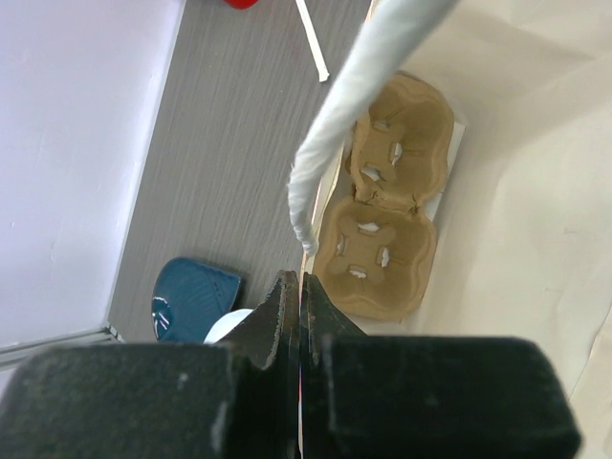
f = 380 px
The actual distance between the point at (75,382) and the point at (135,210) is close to 0.737 meters.
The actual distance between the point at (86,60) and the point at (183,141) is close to 0.186 meters.
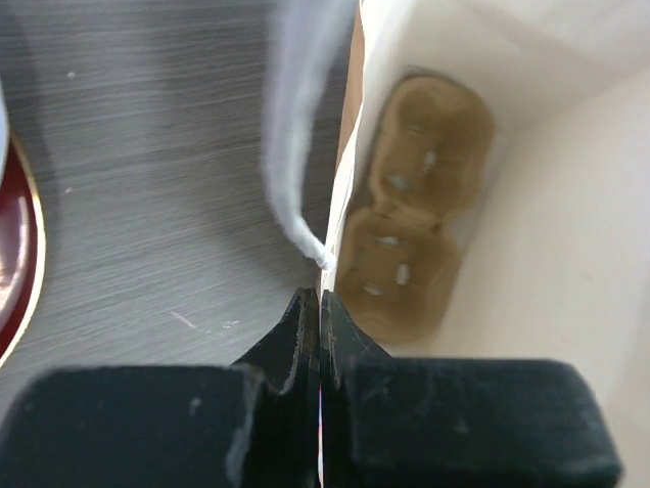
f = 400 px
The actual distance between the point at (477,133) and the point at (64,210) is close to 0.291 meters.
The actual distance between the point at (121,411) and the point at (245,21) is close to 0.315 meters.
